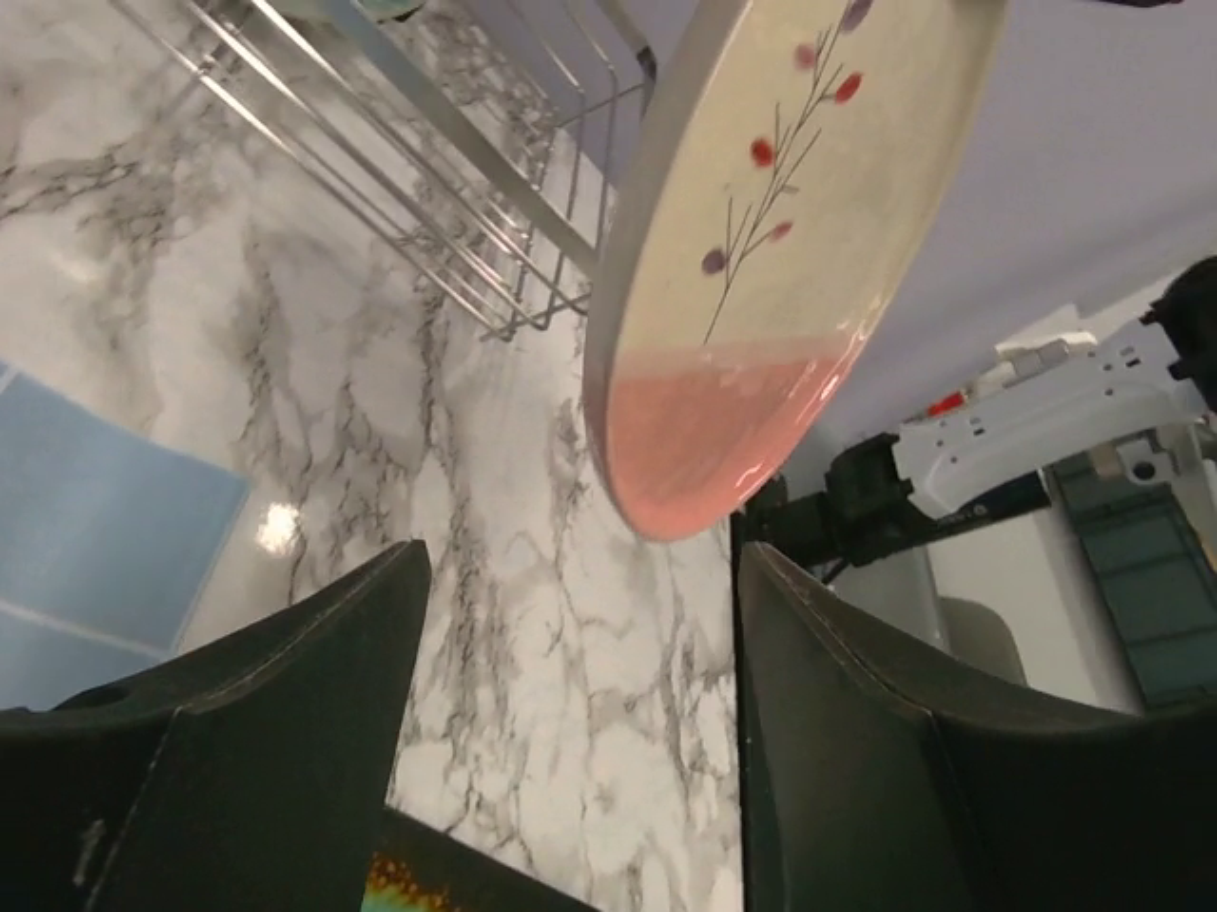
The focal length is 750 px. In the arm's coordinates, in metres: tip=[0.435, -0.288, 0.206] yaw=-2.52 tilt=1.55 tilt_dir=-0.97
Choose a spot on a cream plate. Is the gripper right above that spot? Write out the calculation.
Cream plate: pixel (809, 122)
Spot straight below the gripper: (160, 738)
Gap right in the picture ≈ 0.008 m
Gap up in the picture ≈ 0.107 m
Picture right, in the arm's axes = (cos(yaw), sin(yaw)) = (cos(-2.52), sin(-2.52)) = (-0.813, -0.582)
Picture up, in the arm's axes = (-sin(yaw), cos(yaw)) = (0.582, -0.813)
Move = gap right * picture right + gap up * picture up = 0.008 * (-0.813, -0.582) + 0.107 * (0.582, -0.813) = (0.056, -0.092) m
Target = tip + move = (0.435, -0.288) + (0.056, -0.092) = (0.491, -0.380) m
Length of the move = sqrt(0.056^2 + (-0.092)^2) = 0.108 m
Lined up (within 0.02 m)? 0.108 >= 0.02, so no
